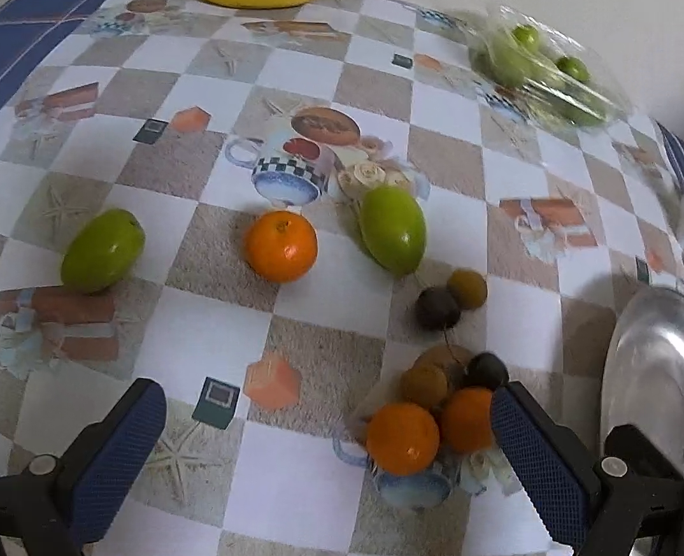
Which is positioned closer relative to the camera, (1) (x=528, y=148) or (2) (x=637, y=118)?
(1) (x=528, y=148)

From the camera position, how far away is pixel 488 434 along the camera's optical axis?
0.594 ft

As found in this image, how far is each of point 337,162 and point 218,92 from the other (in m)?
0.12

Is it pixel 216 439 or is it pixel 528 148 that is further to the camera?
pixel 528 148

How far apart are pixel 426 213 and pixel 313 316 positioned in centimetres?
10.9

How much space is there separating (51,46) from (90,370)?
36.4 cm

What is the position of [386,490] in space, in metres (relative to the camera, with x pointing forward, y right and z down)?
(0.184, 0.025, 0.112)

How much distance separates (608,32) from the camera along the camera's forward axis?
1.190 ft

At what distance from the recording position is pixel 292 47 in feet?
1.04

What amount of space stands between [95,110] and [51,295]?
16.2cm

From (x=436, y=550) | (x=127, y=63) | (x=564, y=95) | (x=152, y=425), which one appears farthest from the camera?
(x=564, y=95)

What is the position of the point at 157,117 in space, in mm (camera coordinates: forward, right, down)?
(257, -140, -123)

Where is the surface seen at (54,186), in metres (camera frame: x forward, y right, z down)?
(0.219, -0.205, -0.064)

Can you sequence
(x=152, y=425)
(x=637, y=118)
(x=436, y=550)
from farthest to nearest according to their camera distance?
1. (x=637, y=118)
2. (x=436, y=550)
3. (x=152, y=425)

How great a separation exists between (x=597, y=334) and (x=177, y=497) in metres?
0.30

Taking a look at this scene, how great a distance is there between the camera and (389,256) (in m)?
0.22

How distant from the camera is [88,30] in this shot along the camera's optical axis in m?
0.30

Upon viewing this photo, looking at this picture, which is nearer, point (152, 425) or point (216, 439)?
point (152, 425)

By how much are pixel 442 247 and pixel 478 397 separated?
106 mm

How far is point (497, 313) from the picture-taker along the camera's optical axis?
0.24 meters

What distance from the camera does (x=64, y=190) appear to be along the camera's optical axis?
8.64 inches

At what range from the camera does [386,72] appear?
32.5cm

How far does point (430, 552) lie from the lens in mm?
172
